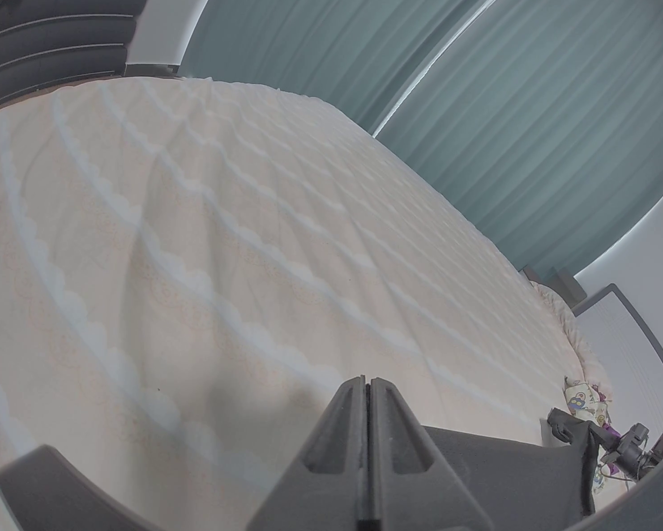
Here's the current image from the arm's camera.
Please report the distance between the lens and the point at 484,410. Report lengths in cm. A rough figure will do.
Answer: 22 centimeters
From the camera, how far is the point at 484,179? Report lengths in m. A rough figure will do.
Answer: 1.18 meters
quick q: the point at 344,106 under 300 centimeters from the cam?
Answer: yes
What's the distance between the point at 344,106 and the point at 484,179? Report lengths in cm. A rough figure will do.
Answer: 98 centimeters
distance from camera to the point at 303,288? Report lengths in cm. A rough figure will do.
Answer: 21 centimeters
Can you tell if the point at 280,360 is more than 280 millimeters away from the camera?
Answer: no
